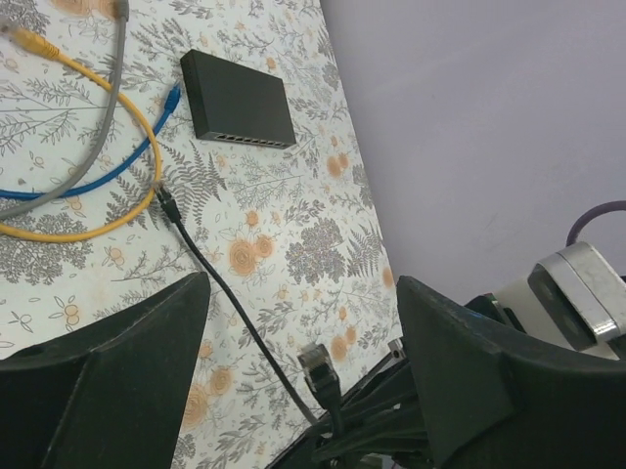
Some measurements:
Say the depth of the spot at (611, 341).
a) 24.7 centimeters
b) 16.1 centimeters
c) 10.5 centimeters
b
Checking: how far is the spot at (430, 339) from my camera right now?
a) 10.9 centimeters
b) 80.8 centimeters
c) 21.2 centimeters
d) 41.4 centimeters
a
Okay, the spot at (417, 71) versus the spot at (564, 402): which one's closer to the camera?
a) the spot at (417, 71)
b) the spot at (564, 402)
b
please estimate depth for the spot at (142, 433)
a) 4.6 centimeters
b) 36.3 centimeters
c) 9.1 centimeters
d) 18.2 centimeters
c
